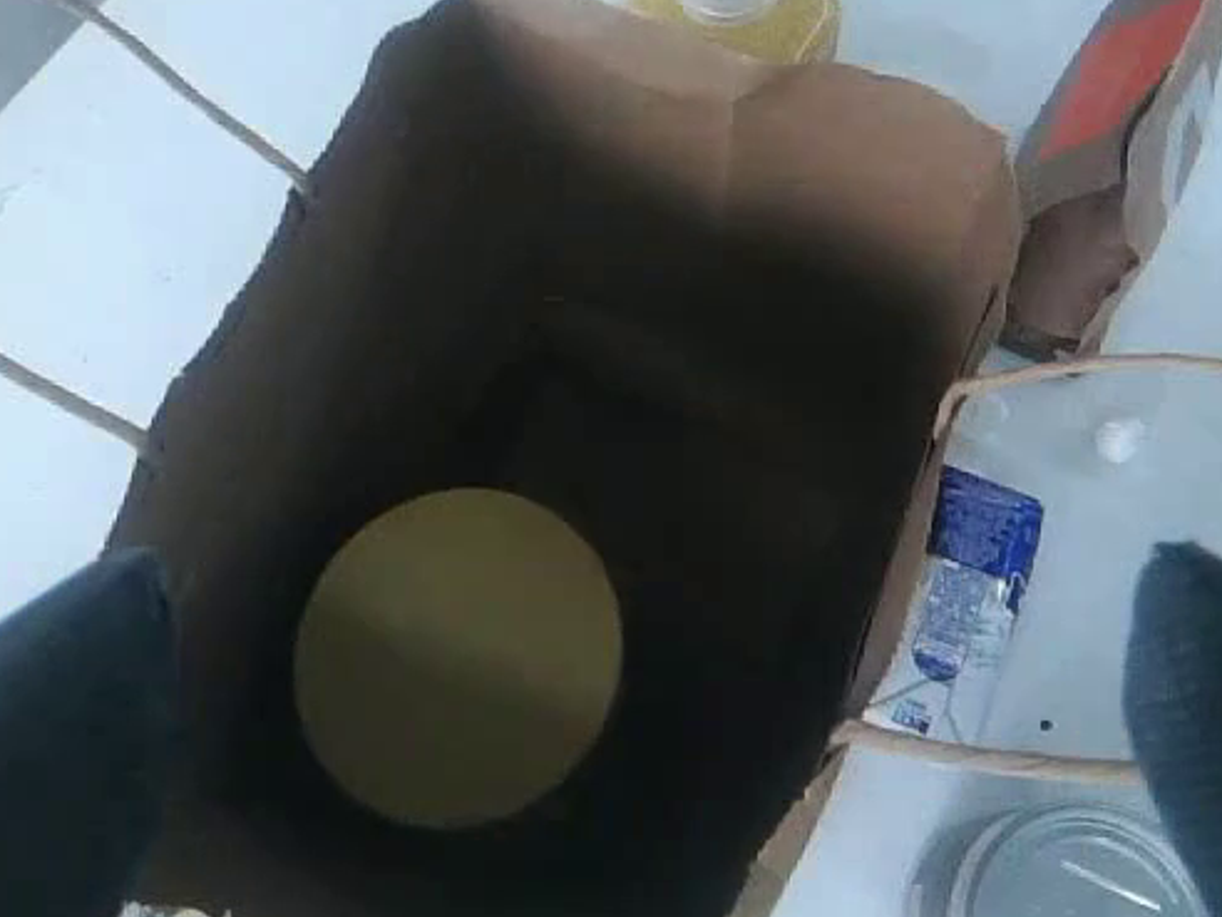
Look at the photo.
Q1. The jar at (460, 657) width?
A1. 9.2cm.

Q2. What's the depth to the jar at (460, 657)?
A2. 34.0cm.

